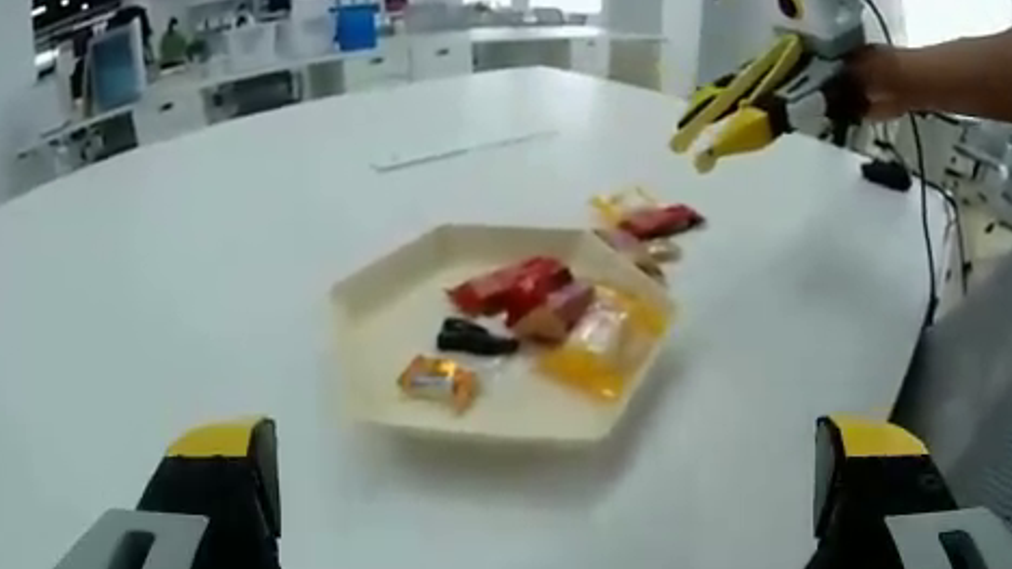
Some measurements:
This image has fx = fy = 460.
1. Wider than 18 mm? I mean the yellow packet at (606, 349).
yes
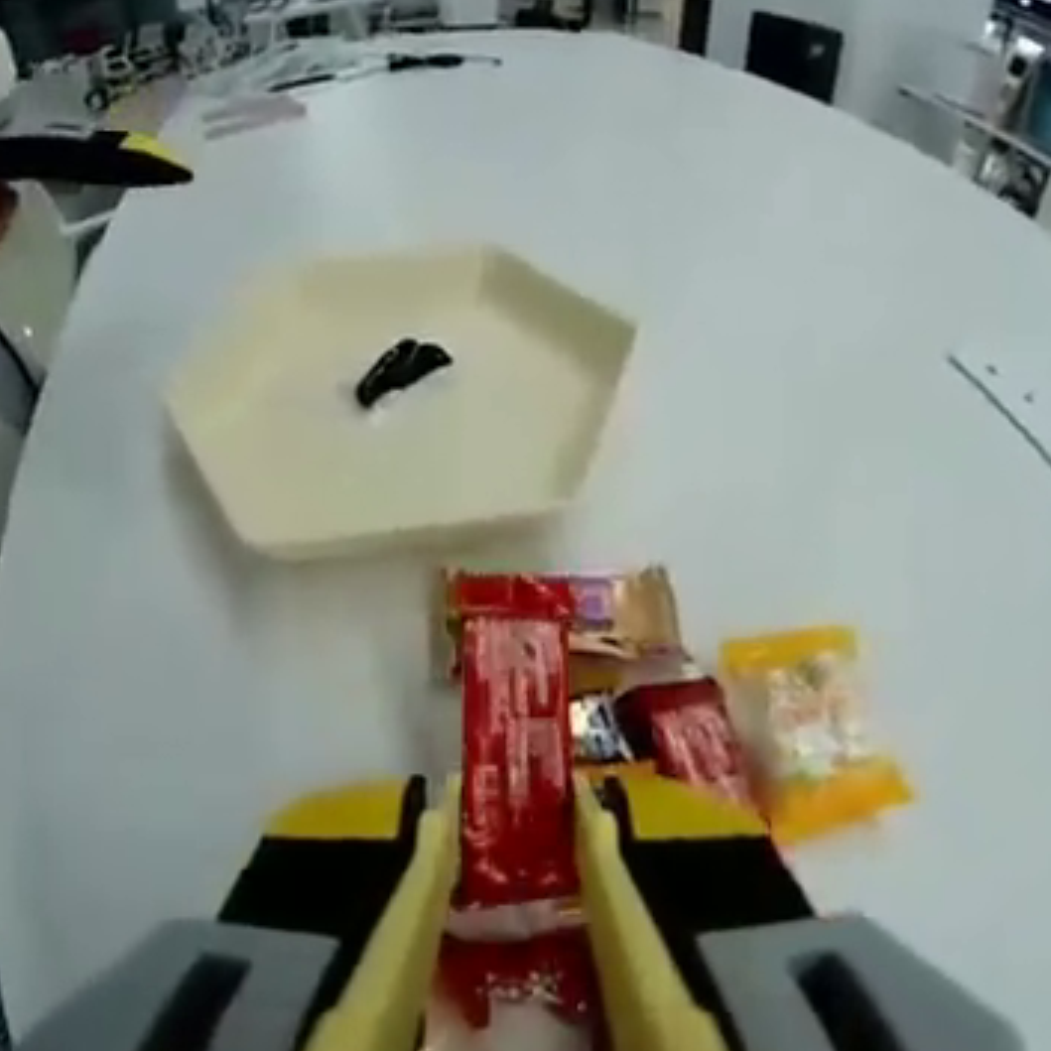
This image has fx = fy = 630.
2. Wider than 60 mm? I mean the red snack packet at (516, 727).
no
